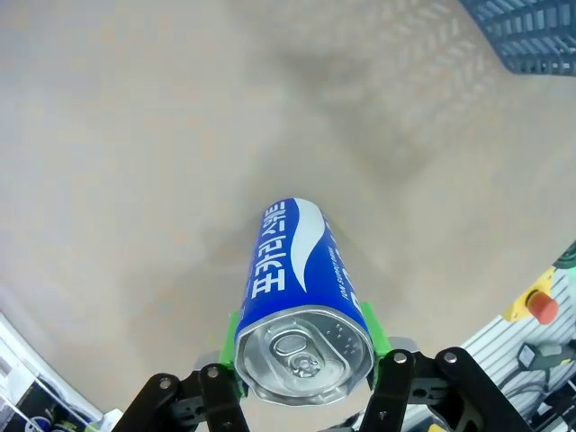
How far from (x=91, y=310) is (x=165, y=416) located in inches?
8.63

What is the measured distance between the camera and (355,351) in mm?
110

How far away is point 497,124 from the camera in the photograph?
0.214 meters

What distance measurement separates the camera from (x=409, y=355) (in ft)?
0.327

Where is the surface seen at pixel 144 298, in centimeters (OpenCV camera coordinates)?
(-12.6, 5.5, 25.0)

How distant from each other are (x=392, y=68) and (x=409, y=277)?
6.36 inches

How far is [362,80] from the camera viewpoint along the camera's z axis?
0.202 meters

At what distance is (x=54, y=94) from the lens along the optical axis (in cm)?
19.0

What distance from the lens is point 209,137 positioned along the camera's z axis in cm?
21.1

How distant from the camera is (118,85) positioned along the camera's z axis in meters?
0.193

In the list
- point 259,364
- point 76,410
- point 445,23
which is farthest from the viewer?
point 76,410

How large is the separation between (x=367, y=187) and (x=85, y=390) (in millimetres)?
365

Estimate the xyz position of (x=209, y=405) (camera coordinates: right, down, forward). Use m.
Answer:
(-0.026, 0.051, 0.086)

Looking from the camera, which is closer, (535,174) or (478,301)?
(535,174)

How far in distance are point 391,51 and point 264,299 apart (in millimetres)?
187

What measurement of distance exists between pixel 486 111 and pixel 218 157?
20.6 centimetres

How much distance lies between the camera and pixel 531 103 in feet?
0.680

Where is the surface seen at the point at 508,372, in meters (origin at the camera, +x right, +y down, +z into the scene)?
(0.409, 0.266, 0.487)

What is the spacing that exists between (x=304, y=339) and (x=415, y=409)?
52.4 cm

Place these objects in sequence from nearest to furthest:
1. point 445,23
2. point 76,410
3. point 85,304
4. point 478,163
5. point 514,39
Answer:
point 514,39 → point 445,23 → point 478,163 → point 85,304 → point 76,410

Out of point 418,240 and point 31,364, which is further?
point 31,364

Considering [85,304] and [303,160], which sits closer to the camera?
[303,160]

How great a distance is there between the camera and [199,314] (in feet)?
0.841
